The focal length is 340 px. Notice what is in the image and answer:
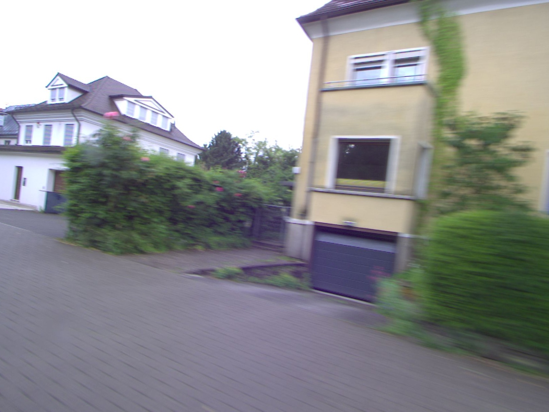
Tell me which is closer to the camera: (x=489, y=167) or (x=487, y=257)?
(x=487, y=257)

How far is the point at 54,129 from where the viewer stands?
22.4m

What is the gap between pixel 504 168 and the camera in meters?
7.85

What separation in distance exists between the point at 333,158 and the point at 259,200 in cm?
420

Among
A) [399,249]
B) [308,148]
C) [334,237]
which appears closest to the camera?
[399,249]

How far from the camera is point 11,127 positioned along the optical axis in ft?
104

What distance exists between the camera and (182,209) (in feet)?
32.6

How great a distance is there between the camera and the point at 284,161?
112 ft

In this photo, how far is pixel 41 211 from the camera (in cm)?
1632

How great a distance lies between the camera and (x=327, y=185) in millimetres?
10153

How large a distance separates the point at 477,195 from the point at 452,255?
5.38 metres

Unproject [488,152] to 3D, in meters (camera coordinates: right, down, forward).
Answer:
(4.95, -1.19, 8.18)

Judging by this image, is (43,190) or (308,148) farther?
(43,190)

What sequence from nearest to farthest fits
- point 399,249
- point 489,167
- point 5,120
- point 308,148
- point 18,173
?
point 489,167
point 399,249
point 308,148
point 18,173
point 5,120

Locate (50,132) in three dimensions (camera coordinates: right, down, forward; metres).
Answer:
(-15.46, -4.86, 22.69)

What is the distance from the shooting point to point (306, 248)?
405 inches

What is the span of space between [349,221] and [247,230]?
189 inches

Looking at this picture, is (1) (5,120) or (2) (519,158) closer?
(2) (519,158)

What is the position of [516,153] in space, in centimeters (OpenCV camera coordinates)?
(589, -123, 863)

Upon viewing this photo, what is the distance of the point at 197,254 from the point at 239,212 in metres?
3.08

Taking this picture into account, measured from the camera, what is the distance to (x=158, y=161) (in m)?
9.40

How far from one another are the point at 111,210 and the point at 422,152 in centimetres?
870

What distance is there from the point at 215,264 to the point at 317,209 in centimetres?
370
